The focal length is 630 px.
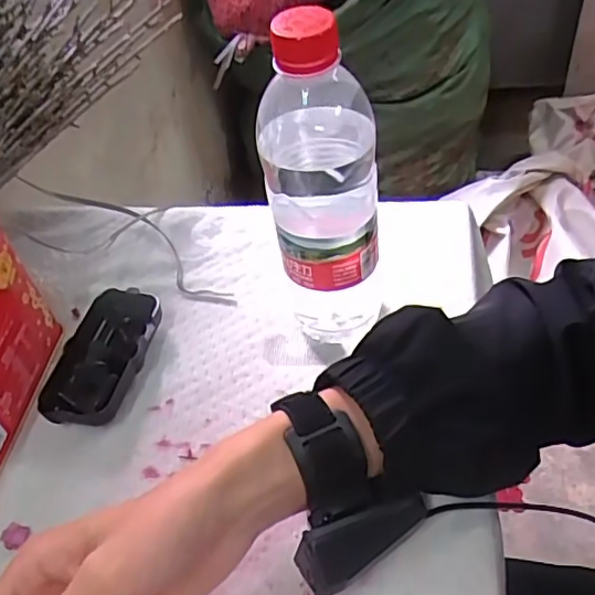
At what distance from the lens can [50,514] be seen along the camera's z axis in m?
0.38

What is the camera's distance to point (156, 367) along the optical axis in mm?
451

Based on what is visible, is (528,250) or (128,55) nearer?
(128,55)

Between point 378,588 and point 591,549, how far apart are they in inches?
37.17

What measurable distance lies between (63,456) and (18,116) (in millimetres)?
235

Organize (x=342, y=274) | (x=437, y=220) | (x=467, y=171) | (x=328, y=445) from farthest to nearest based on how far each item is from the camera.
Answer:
(x=467, y=171) > (x=437, y=220) > (x=342, y=274) > (x=328, y=445)

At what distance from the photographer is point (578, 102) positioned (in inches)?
63.79

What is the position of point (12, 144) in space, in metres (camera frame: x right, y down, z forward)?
(-0.194, -0.104, 0.440)

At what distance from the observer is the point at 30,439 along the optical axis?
42.0 cm

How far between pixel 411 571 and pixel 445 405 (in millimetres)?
93

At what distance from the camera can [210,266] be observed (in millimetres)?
515

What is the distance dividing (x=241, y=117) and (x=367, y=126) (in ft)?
3.50

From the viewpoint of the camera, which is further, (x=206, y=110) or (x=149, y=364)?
(x=206, y=110)

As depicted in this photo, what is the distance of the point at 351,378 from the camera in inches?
12.93

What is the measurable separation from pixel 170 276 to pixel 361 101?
231 mm

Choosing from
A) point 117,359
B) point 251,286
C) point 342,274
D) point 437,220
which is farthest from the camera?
point 437,220

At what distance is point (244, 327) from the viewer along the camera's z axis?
468mm

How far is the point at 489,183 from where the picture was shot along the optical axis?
4.464ft

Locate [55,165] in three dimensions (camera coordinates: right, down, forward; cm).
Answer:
(-33.5, -18.3, 89.1)

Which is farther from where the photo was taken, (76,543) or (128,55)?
(128,55)

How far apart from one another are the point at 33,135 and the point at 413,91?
1.06 m

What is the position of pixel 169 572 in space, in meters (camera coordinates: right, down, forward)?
(-0.055, 0.117, 0.263)

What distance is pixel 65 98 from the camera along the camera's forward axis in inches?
18.85
